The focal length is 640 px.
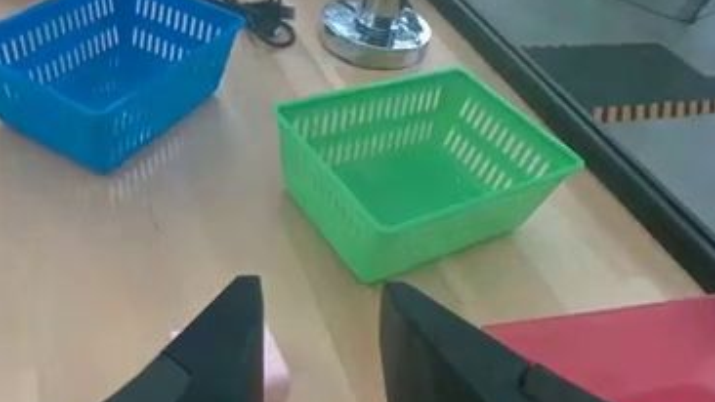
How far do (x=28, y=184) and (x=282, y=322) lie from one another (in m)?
0.173

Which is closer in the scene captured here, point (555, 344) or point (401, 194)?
point (555, 344)

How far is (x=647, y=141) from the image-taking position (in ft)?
7.800

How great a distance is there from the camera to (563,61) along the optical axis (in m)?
2.719

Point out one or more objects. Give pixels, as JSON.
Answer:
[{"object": "pink cube", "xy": [274, 369]}]

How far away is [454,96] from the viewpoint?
44.4 cm

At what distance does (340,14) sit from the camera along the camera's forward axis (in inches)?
21.95

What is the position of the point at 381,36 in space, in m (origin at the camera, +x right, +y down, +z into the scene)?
(0.019, -0.139, 0.540)

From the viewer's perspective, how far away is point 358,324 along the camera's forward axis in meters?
0.331

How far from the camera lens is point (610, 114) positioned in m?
2.448

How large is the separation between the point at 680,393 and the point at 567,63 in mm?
2551

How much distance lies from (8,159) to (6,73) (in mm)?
55

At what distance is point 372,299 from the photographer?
1.136 feet

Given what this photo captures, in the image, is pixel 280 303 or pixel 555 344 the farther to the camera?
pixel 280 303

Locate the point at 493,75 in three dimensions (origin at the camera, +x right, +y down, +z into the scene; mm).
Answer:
(115, -109, 566)

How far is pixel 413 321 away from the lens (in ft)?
0.292

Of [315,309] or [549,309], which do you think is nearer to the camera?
[315,309]

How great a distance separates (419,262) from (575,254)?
111mm
